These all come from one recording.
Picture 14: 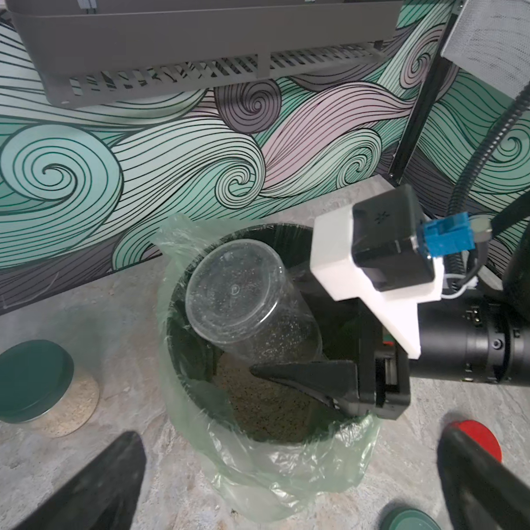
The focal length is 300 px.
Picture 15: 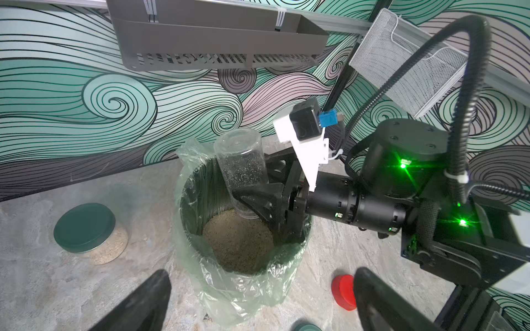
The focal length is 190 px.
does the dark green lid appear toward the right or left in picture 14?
left
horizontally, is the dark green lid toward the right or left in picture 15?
left
